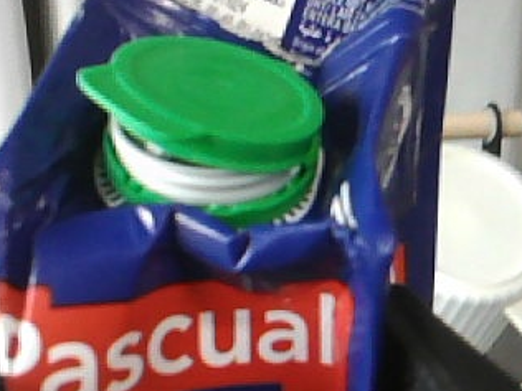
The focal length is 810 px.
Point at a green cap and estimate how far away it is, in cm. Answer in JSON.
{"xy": [222, 104], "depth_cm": 9.6}
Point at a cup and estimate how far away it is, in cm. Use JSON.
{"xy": [493, 226], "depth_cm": 33.4}
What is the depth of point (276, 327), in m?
0.091
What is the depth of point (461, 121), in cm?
39.0
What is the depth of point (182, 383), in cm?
9.0
